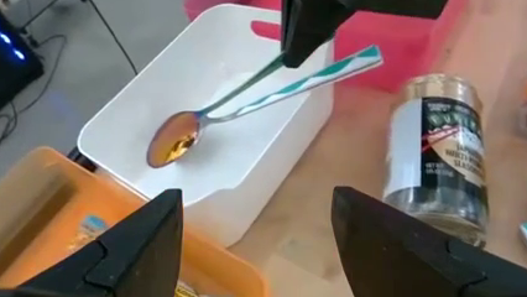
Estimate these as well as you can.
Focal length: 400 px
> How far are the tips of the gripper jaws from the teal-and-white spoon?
roughly 203 millimeters
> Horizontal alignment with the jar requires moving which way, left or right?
Going by the photo, right.
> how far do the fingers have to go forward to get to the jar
121 millimeters from the fingertips.
